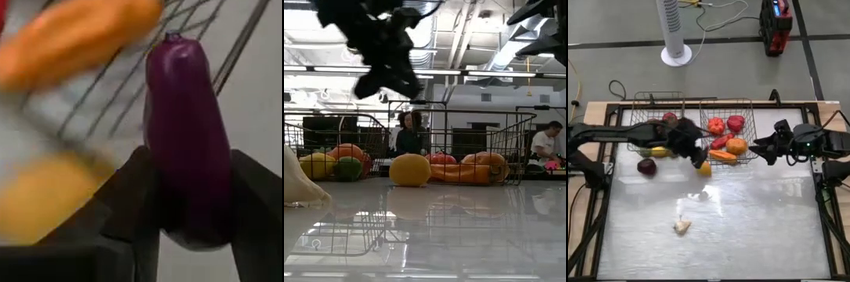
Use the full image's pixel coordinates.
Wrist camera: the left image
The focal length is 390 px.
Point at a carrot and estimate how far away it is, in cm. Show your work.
Pixel: (73, 33)
Edges: (57, 2), (87, 68)
Apparent size = √((87 − 57)² + (68 − 2)²) = 72 px
True size ≈ 4.1 cm
Depth = focal length × true size ÷ apparent size = 390 × 4.1 ÷ 72 = 22.2 cm
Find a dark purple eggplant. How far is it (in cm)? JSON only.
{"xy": [186, 126], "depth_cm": 8.3}
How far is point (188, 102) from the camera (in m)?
0.082
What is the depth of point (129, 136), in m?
0.267
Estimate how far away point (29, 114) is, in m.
0.238
